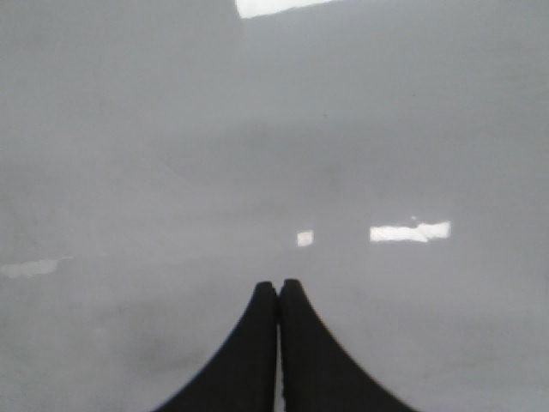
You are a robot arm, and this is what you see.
how far between pixel (211, 392) and pixel (411, 228)
Give it in cm. Leave out the unit.
11.4

Taking depth into account, what's the distance between pixel (460, 251) and pixel (249, 106) in cm? Leave out the unit.
9.8

What distance separates pixel (249, 106) from the camera in cm? Leave out the unit.
16.7

Between pixel (280, 339) and pixel (367, 99), how far is it in cm? Leave out the unit.
10.5

Out of pixel (211, 392) and pixel (411, 228), which one is the farther away?
pixel (411, 228)

